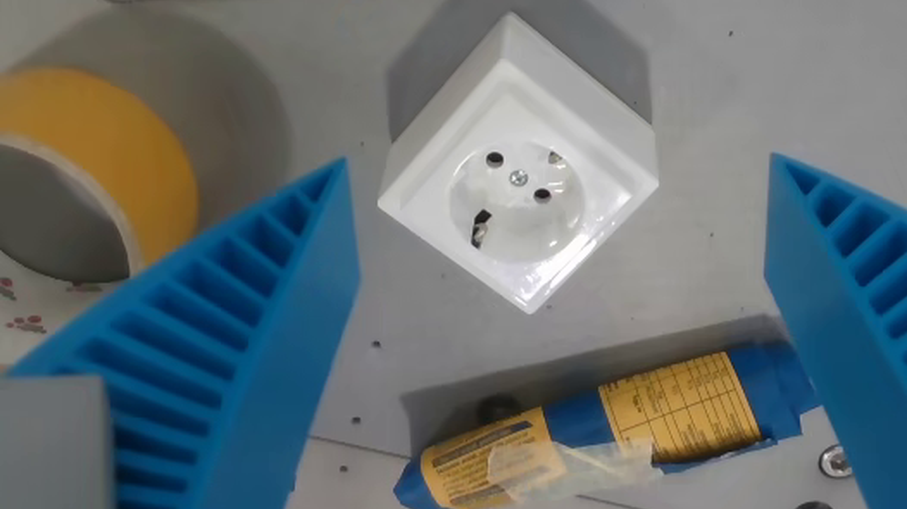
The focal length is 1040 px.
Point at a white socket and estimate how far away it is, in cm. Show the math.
Pixel: (523, 164)
Edges: (449, 256), (595, 81)
Size in pixels = √((595 − 449)² + (256 − 81)²) = 228 px
True size ≈ 7.2 cm
Depth = focal length × true size / size in pixels = 1040 × 7.2 / 228 = 32.8 cm
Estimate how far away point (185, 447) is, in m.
0.098
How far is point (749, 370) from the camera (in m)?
0.370
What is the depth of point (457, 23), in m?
0.334
